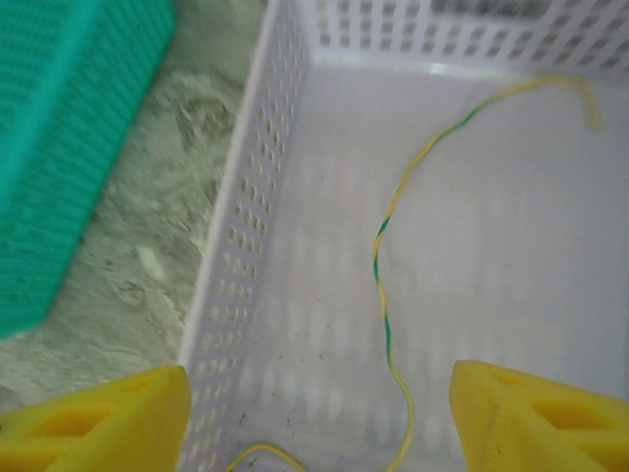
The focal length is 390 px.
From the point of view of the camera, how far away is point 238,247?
22.1cm

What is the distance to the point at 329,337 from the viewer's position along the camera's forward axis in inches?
10.07

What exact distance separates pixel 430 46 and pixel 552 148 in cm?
11.1

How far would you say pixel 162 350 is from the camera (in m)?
0.272

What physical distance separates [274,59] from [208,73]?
0.110m

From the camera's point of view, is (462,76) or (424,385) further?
(462,76)

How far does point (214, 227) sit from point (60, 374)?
0.618ft

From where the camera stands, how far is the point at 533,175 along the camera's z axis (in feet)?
0.856

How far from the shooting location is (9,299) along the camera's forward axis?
0.235 metres

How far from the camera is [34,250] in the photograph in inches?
9.55

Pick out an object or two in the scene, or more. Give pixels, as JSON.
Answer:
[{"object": "yellow-green wire", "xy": [376, 246]}]

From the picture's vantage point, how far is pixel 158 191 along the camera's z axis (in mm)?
298

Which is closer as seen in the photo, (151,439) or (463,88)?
(151,439)

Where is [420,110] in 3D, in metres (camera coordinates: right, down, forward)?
(0.077, -0.093, 0.282)

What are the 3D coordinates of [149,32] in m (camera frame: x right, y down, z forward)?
(-0.123, -0.151, 0.282)

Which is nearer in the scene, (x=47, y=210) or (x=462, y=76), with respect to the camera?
(x=47, y=210)

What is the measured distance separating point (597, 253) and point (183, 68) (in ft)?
1.107

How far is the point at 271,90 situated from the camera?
23.2 centimetres
